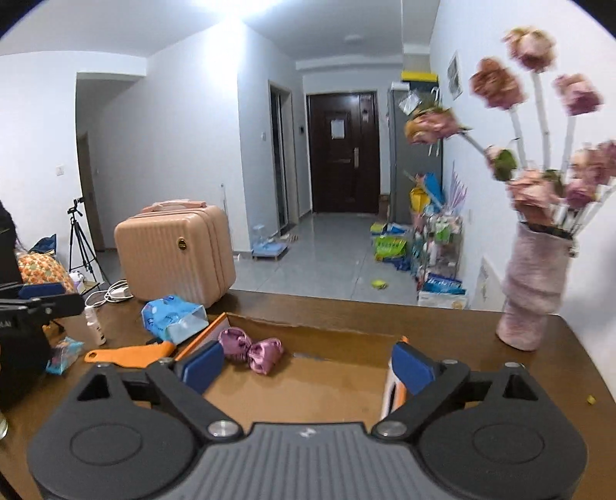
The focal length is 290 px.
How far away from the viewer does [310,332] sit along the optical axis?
47.7 cm

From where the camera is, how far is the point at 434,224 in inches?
71.76

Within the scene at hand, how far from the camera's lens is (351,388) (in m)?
0.42

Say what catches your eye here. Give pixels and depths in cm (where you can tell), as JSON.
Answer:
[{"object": "pink suitcase", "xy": [175, 252], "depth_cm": 59.4}, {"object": "blue tissue pack", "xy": [173, 317], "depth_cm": 54.2}, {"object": "small teal packet", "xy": [64, 356]}]

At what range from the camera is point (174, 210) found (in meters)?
0.63

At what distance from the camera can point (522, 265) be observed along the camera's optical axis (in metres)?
0.41

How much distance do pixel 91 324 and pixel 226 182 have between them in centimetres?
254.0

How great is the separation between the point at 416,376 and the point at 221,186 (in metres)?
3.04

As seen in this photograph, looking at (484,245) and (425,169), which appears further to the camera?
(425,169)

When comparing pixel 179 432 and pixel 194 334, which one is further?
pixel 194 334

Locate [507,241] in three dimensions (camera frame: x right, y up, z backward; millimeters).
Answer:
(843, 159, -1003)

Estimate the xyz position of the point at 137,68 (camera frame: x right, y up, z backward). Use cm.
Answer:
(-209.0, 256.2, -229.2)

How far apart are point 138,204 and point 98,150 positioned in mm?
1229

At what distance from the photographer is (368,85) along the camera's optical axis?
12.257ft

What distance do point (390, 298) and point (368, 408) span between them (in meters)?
1.86

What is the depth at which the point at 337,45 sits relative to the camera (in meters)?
2.98

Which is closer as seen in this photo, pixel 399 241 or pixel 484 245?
pixel 484 245

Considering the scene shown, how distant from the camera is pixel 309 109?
4.17 m
